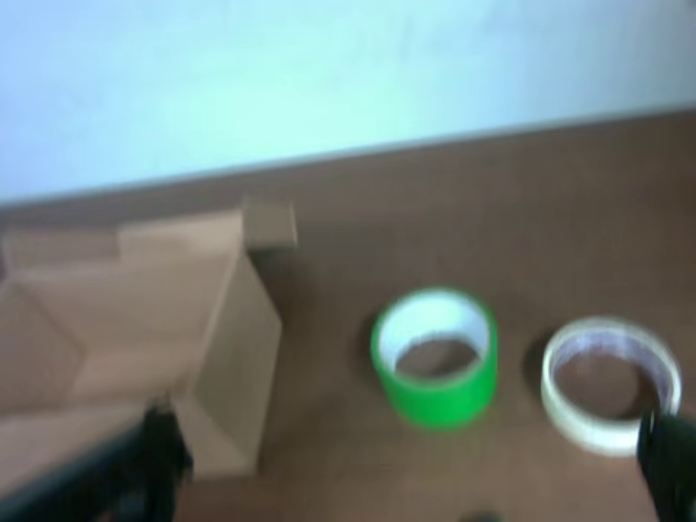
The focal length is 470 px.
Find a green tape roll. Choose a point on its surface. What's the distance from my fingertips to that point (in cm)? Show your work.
Where the fingertips would meet: pixel (415, 432), depth ≈ 9.5 cm
Green tape roll: pixel (438, 313), depth ≈ 38.0 cm
Ahead = object depth − fingertip depth = 38.0 − 9.5 = 28.5 cm
Right of the fingertips ≈ 1.8 cm
Down from the fingertips ≈ 0.9 cm
Total distance = √(ahead² + right² + down²) = √(28.5² + 1.8² + 0.9²) = 28.6 cm
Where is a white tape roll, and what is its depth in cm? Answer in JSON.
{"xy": [599, 335], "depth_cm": 36.4}
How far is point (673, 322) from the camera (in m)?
0.378
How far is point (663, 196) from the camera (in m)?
0.484
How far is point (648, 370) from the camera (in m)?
0.351
